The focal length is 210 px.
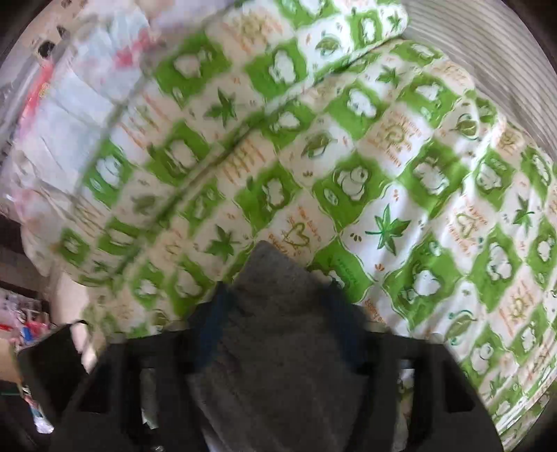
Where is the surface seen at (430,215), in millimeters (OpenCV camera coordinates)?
(95, -9, 108)

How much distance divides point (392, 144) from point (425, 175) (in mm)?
30

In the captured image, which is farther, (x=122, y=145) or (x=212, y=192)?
(x=212, y=192)

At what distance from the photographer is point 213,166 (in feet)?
0.490

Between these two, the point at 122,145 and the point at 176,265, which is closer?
the point at 122,145

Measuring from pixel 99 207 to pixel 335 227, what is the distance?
0.173 metres

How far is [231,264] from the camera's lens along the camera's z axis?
0.464 ft

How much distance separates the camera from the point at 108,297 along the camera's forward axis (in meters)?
0.178

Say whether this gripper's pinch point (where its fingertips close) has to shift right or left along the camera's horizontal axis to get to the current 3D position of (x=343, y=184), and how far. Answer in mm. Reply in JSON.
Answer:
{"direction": "right", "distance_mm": 41}

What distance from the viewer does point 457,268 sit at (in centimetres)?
9.7

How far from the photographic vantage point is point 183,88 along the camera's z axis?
0.098 meters

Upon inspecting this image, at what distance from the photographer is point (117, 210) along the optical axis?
13.4 cm

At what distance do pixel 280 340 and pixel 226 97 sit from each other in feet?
0.518

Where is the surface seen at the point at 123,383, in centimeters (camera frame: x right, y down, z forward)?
(-5.4, 5.4, 4.6)

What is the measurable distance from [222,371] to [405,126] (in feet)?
0.704

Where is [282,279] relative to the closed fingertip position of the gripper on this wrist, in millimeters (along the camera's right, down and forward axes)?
(3, -6, 2)

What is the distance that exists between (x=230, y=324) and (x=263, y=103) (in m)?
0.153

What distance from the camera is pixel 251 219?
142mm

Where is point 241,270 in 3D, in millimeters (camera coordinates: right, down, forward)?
(-23, 27, 139)

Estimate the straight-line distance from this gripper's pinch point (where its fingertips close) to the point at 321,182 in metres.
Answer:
0.072

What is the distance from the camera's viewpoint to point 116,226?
0.143 meters

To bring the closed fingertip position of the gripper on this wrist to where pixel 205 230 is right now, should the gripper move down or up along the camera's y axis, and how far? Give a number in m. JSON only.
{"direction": "up", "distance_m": 0.036}

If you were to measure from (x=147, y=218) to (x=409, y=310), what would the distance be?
20.4 cm

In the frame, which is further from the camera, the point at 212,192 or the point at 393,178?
the point at 212,192

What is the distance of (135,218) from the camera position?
0.149 meters
